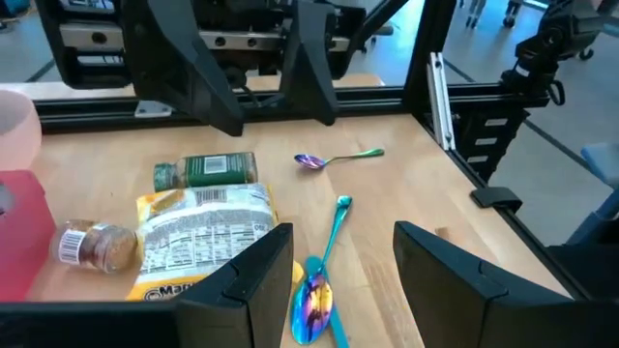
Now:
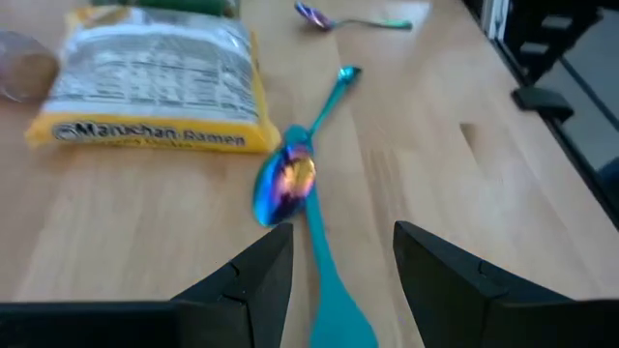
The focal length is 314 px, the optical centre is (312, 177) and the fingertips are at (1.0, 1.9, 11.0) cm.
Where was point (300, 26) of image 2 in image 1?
[299, 170]
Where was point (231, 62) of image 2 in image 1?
[260, 219]
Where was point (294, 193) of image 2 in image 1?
[320, 314]
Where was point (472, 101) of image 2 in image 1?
[439, 207]
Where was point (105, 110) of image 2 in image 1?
[180, 274]
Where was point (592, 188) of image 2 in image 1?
[545, 260]
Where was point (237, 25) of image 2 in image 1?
[257, 186]
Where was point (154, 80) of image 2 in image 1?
[211, 246]
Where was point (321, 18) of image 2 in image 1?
[316, 161]
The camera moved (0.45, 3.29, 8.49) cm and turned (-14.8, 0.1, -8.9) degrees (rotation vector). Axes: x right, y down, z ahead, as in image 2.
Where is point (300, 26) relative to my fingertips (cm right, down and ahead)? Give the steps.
Same point in image 1: (299, 170)
Lens distortion: small
With the camera's turn undone = (299, 170) rotated by (14.8, -0.1, 8.9) degrees = (306, 85)
Disparity in y = 85 − 26 = 59 px
Pixels from centre = 85 − 177 = -92 px
Depth = (focal length × move down − pixels from centre × move ahead) ÷ disparity = (314 × 3.29 − (-92) × 8.49) ÷ 59 = (1033.06 − (-781.08)) ÷ 59 = 1814.14 ÷ 59 = 30.7 cm
Right of the camera = (x − centre x) × depth ÷ focal length = (300 − 312) × 30.7 ÷ 314 = -1.2 cm
Down from the camera = (y − centre y) × depth ÷ focal length = (26 − 177) × 30.7 ÷ 314 = -14.8 cm
From the fingertips = (right, down, depth) − fingertips = (-1.2, -14.8, 30.7) − (1.0, 1.9, 11.0) = (-2.2, -16.7, 19.7) cm
Between the fingers? no
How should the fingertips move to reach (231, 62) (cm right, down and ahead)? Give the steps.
Same point in image 1: (260, 219)
Lens distortion: small
With the camera's turn undone = (260, 219) rotated by (14.8, -0.1, 8.9) degrees = (260, 129)
Disparity in y = 129 − 62 = 67 px
Pixels from centre = 129 − 177 = -48 px
Depth = (focal length × move down − pixels from centre × move ahead) ÷ disparity = (314 × 3.29 − (-48) × 8.49) ÷ 67 = (1033.06 − (-407.52)) ÷ 67 = 1440.58 ÷ 67 = 21.5 cm
Right of the camera = (x − centre x) × depth ÷ focal length = (231 − 312) × 21.5 ÷ 314 = -5.5 cm
Down from the camera = (y − centre y) × depth ÷ focal length = (62 − 177) × 21.5 ÷ 314 = -7.9 cm
From the fingertips = (right, down, depth) − fingertips = (-5.5, -7.9, 21.5) − (1.0, 1.9, 11.0) = (-6.5, -9.8, 10.5) cm
Between the fingers? no
